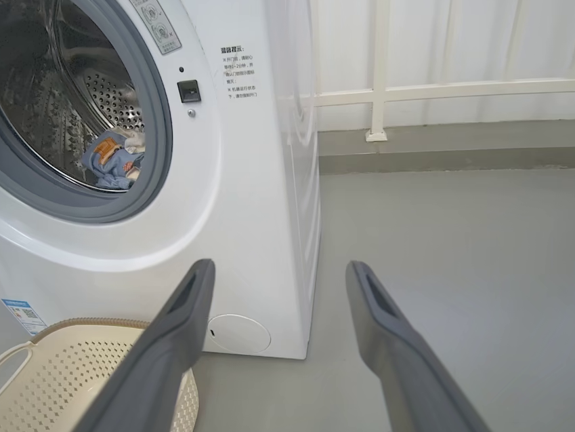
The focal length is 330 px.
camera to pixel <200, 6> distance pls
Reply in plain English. The camera is 28.1 cm from pixel <200, 6>.
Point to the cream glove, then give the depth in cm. I don't see a cream glove.
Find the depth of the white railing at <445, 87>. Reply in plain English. Roughly 103.6 cm.
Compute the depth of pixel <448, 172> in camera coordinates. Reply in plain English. Around 109.4 cm.
